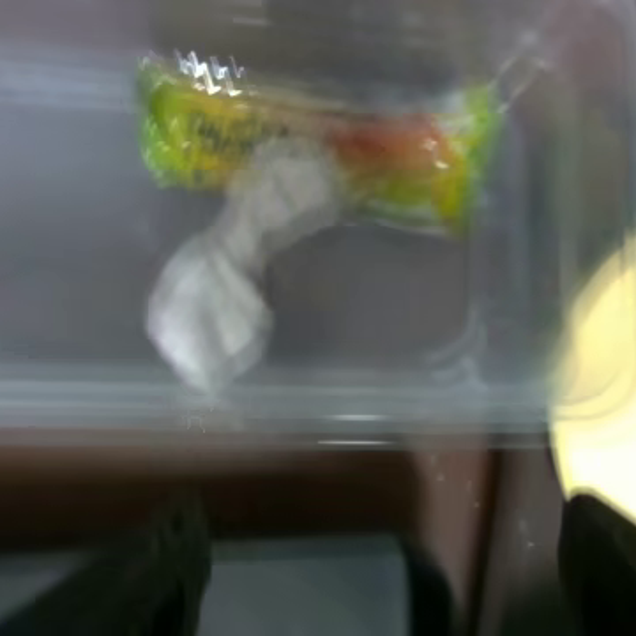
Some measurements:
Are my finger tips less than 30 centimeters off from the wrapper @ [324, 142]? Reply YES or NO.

YES

